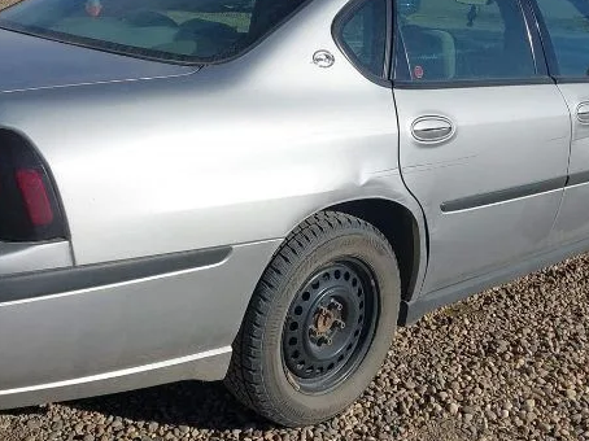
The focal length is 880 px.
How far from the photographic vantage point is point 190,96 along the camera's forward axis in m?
2.37

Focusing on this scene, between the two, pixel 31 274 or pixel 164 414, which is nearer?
pixel 31 274

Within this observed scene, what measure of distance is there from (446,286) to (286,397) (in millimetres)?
814

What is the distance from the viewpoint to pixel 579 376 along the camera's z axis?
133 inches

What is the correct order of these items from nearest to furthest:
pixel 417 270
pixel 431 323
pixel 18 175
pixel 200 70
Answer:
1. pixel 18 175
2. pixel 200 70
3. pixel 417 270
4. pixel 431 323

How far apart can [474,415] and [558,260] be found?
102 cm

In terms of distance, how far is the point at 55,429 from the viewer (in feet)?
9.13

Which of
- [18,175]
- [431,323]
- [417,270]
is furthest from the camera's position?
[431,323]

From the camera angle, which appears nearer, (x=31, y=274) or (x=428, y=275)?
(x=31, y=274)

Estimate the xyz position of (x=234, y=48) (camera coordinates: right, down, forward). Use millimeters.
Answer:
(-183, -521, 2643)

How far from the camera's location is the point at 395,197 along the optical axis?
2794mm

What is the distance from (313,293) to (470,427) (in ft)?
2.41

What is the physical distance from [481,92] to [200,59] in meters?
1.10

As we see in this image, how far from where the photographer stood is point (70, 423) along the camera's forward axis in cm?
282

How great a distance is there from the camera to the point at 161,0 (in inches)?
121

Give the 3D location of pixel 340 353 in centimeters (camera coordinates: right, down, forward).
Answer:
(15, 44, 294)

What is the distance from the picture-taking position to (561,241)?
3721mm

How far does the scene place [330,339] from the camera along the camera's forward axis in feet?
9.43

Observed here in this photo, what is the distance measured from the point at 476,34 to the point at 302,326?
1.38m

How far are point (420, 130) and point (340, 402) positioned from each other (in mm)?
927

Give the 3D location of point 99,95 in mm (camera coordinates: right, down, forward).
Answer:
(-508, -325, 2263)

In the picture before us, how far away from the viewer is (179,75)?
2.46 meters

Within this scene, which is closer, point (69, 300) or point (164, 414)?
point (69, 300)
